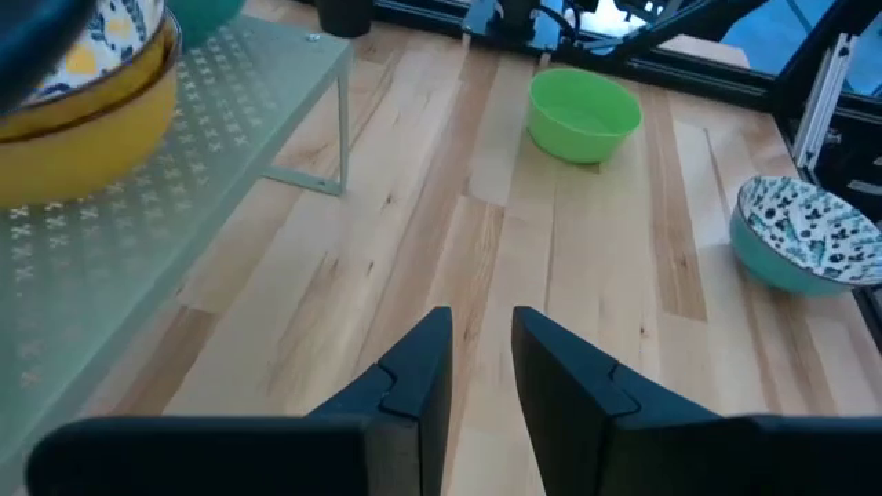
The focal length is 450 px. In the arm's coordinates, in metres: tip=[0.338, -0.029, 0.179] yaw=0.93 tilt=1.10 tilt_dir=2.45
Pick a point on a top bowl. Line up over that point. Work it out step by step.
Top bowl: pixel (124, 25)
Spot straight below the gripper: below the picture
Offset right in the picture ≈ -0.130 m
Offset up in the picture ≈ 0.110 m
Picture right, in the arm's axes = (cos(yaw), sin(yaw)) = (cos(0.93), sin(0.93)) = (0.598, 0.802)
Picture up, in the arm's axes = (-sin(yaw), cos(yaw)) = (-0.802, 0.598)
Move = offset right × picture right + offset up × picture up = -0.130 × (0.598, 0.802) + 0.110 × (-0.802, 0.598) = (-0.166, -0.038) m
Target = tip + move = (0.338, -0.029) + (-0.166, -0.038) = (0.172, -0.067) m
Length of the move = √((-0.166)² + (-0.038)²) = 0.170 m
Lined up already (within 0.02 m)? 0.170 ≥ 0.02, so no
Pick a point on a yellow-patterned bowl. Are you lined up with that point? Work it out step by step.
Yellow-patterned bowl: pixel (62, 163)
Spot straight below the gripper: below the picture
Offset right in the picture ≈ -0.132 m
Offset up in the picture ≈ 0.055 m
Picture right, in the arm's axes = (cos(yaw), sin(yaw)) = (cos(0.93), sin(0.93)) = (0.598, 0.802)
Picture up, in the arm's axes = (-sin(yaw), cos(yaw)) = (-0.802, 0.598)
Move = offset right × picture right + offset up × picture up = -0.132 × (0.598, 0.802) + 0.055 × (-0.802, 0.598) = (-0.123, -0.073) m
Target = tip + move = (0.338, -0.029) + (-0.123, -0.073) = (0.215, -0.102) m
Length of the move = √((-0.123)² + (-0.073)²) = 0.143 m
Lined up (within 0.02 m)? 0.143 ≥ 0.02, so no
